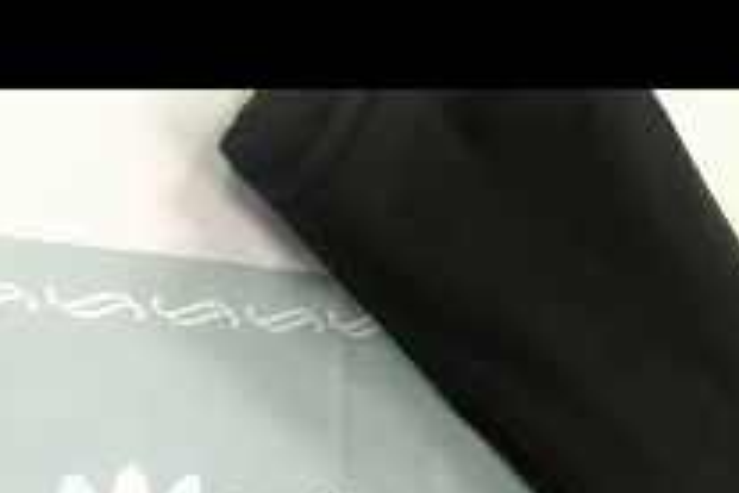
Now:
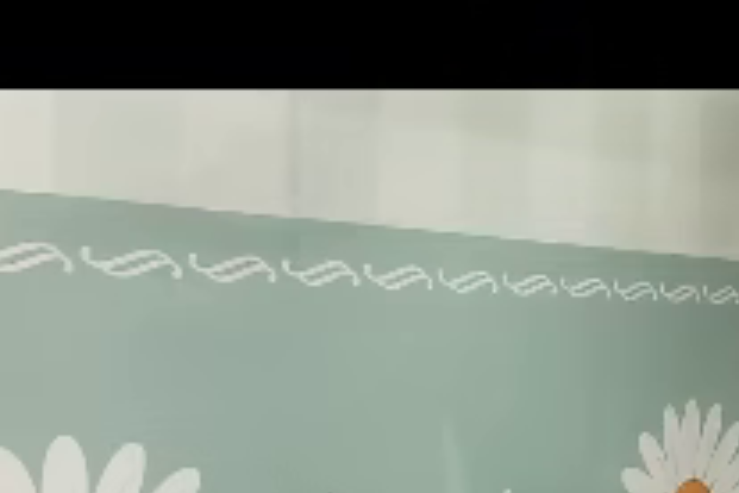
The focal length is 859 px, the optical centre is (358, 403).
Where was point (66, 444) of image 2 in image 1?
[132, 475]
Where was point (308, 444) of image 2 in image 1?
[348, 484]
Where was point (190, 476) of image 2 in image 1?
out of view
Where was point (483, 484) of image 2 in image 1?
out of view
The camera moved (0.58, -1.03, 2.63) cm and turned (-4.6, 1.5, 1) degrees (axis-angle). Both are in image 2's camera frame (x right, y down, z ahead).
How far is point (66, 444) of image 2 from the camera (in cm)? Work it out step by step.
Match in image 1: (132, 475)
Lens distortion: small
With the camera's turn undone = (132, 475) rotated by (4.6, -1.5, -1) degrees = (109, 410)
Parallax in x = 109 - 66 = 43 px
Pixels from centre = 109 - 358 = -249 px
Depth = (focal length · move right - pixels from centre · move ahead) / parallax = (859 · 0.58 - (-249) · 2.63) / 43 = (498.22 - (-654.87)) / 43 = 1153.09 / 43 = 26.8 cm
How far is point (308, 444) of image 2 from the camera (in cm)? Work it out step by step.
Match in image 1: (348, 484)
Lens distortion: small
With the camera's turn undone = (348, 484) rotated by (4.6, -1.5, -1) degrees = (326, 415)
Parallax in y = 415 - 444 = -29 px
Pixels from centre = 415 - 403 = 12 px
Depth = (focal length · move down - pixels from centre · move ahead) / parallax = (859 · (-1.03) - 12 · 2.63) / (-29) = (-884.77 - 31.56) / (-29) = -916.33 / (-29) = 31.6 cm
